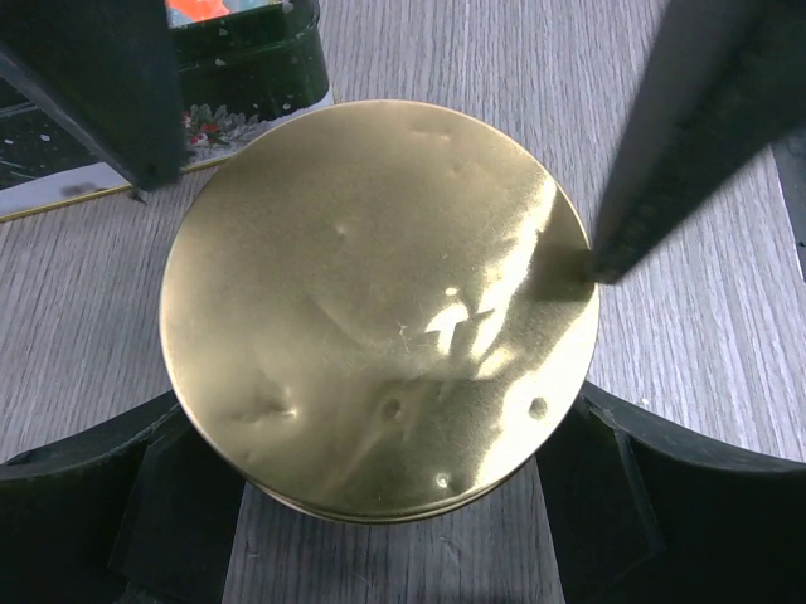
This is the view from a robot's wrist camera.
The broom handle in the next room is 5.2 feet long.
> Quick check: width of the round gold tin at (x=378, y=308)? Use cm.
8.1
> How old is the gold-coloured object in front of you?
I can't tell its age from a photo.
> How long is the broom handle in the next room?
The broom handle is 5.2 feet long.
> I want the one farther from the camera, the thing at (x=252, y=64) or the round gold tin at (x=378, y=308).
thing at (x=252, y=64)
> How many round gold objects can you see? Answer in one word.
One
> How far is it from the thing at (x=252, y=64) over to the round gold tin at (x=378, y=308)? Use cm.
10.7
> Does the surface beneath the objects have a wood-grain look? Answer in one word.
Yes
